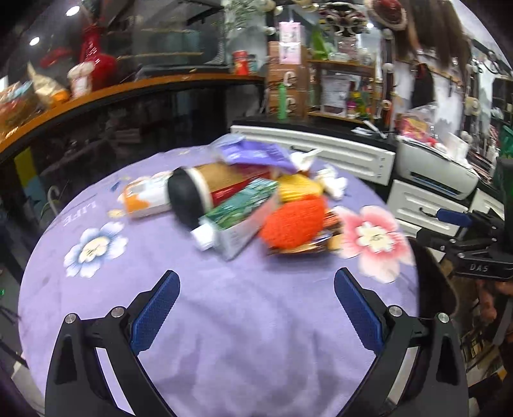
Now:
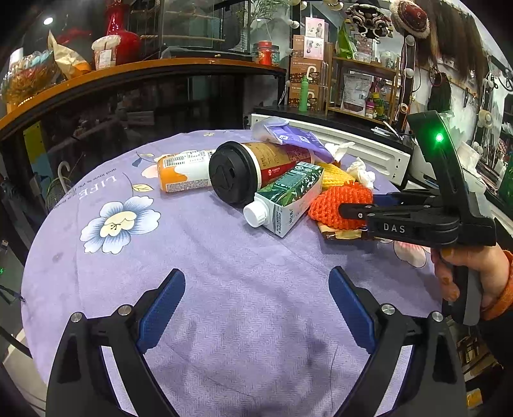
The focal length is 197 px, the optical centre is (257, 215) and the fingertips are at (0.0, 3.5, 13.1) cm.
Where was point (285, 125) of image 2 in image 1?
[242, 140]
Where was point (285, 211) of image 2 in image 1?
[226, 234]
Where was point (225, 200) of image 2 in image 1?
[184, 223]
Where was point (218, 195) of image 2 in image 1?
[179, 218]
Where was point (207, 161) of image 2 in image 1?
[165, 186]
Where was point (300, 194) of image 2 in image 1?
[247, 214]
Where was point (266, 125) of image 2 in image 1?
[218, 145]
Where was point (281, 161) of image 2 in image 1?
[234, 181]
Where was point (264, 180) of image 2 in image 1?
[215, 202]
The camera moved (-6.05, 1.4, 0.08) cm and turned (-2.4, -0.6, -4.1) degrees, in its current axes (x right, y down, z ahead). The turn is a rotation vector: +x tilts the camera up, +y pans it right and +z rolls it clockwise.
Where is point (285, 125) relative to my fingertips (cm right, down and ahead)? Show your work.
Match in image 1: (242, 140)
Lens distortion: too large to triangulate
Estimated depth ~ 29.3 cm
Right of the camera ~ 4.6 cm
Down from the camera ~ -14.6 cm
From the fingertips = (right, down, depth) - fingertips = (4.6, -14.6, 29.3) - (0.0, 3.5, 13.1) = (4.6, -18.1, 16.2) cm
Between the fingers? no
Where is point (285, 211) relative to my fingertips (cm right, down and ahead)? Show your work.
Match in image 1: (226, 234)
Lens distortion: small
Corrected for the turn = (226, 234) rotated by (2.4, 0.6, 4.1) degrees = (227, 224)
Shift in x = 227 - 285 = -58 px
Pixels from centre = 227 - 257 = -30 px
Depth = (focal length * move right - pixels from centre * move ahead) / shift = (197 * (-6.05) - (-30) * 0.08) / (-58) = (-1191.85 - (-2.4)) / (-58) = -1189.45 / (-58) = 20.5 cm
Right of the camera = (x - centre x) * depth / focal length = (285 - 257) * 20.5 / 197 = 2.9 cm
Down from the camera = (y - centre y) * depth / focal length = (211 - 215) * 20.5 / 197 = -0.4 cm
From the fingertips = (right, down, depth) - fingertips = (2.9, -0.4, 20.5) - (0.0, 3.5, 13.1) = (2.9, -3.9, 7.4) cm
Between the fingers? no
